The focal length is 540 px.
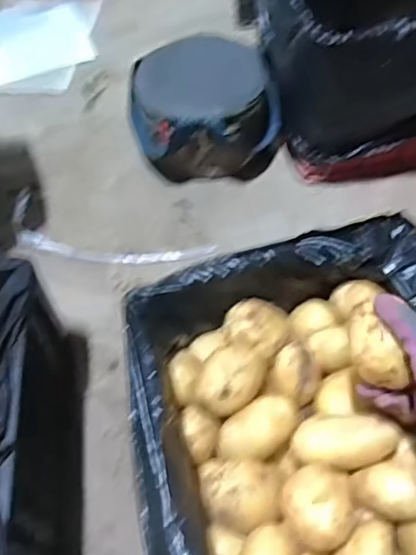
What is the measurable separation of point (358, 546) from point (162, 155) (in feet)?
2.55

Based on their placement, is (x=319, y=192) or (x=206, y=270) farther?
(x=319, y=192)

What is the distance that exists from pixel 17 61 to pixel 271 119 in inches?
27.40

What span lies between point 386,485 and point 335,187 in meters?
0.67

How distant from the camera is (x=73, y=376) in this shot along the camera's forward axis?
2.731ft

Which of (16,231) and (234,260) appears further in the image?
(16,231)

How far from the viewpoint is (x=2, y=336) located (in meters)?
0.63

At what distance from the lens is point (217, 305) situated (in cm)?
65.1

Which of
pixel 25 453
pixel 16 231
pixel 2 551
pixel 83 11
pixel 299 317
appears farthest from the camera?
pixel 83 11

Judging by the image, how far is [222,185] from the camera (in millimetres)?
1079

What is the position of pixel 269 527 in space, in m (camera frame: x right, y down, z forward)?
(0.058, 0.234, 0.491)

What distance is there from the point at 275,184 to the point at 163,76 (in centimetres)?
30.5

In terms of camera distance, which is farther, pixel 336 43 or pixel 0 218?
pixel 0 218

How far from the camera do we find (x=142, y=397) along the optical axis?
527 mm

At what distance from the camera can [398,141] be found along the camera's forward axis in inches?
39.37

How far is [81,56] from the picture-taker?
1402mm

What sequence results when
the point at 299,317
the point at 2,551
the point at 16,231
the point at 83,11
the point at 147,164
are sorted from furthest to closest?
1. the point at 83,11
2. the point at 147,164
3. the point at 16,231
4. the point at 299,317
5. the point at 2,551

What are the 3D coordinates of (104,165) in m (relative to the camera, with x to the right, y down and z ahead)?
(-0.215, -0.230, 1.116)

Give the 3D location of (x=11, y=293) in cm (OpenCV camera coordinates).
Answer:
(-24.3, 2.0, 65.7)

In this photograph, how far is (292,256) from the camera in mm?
624

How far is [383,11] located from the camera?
1161 mm

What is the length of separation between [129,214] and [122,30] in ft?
2.11

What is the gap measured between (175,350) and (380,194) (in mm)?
740
